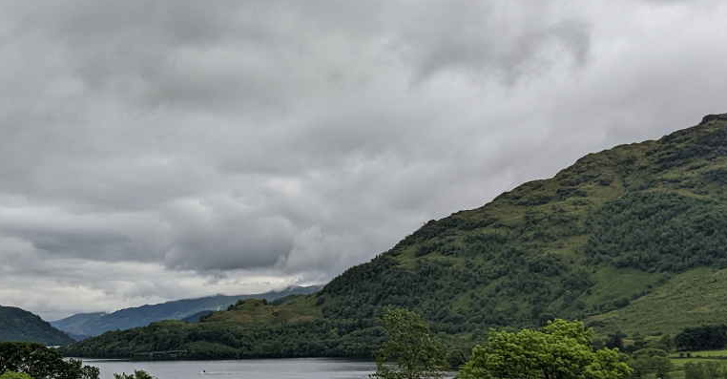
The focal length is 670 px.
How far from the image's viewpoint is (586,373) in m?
48.2

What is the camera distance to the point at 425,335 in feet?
196

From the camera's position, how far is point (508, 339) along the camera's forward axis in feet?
162

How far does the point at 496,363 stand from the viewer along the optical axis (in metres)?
47.6

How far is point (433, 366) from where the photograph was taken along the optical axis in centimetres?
5878

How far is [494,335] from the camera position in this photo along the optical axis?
164 feet

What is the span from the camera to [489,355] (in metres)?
48.1

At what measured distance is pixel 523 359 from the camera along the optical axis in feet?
157
